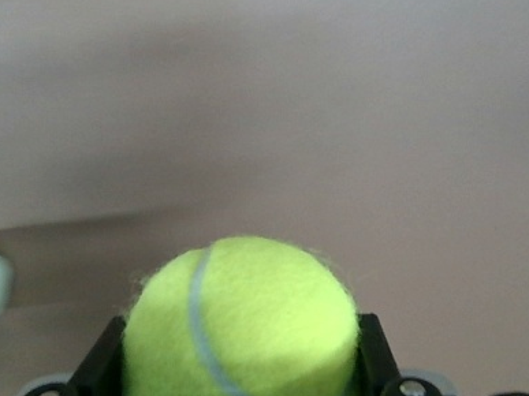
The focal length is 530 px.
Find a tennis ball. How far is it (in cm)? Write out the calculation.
Pixel: (241, 335)
Endpoints: (125, 352), (354, 352)
Size in the image = 354 − 125 = 229 px
Real size ≈ 5.8 cm
Distance = focal length × real size ÷ size in the image = 530 × 5.8 ÷ 229 = 13.4 cm
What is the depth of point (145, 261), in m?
0.45
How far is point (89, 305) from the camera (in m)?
0.46
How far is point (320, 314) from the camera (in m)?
0.13
